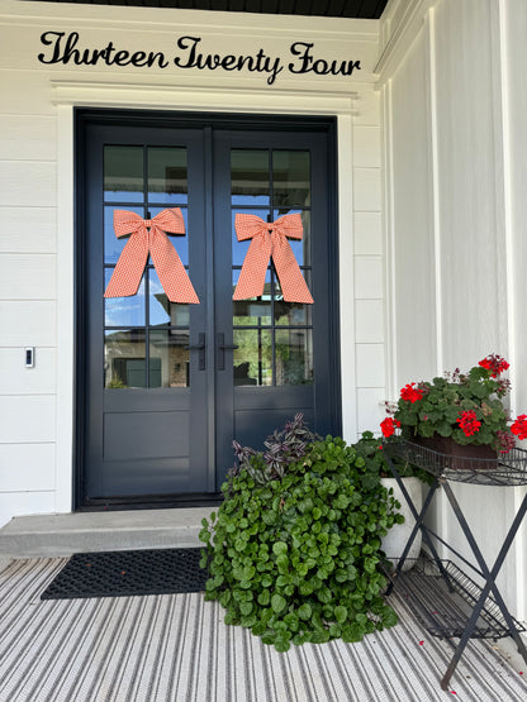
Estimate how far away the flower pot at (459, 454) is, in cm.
146.9
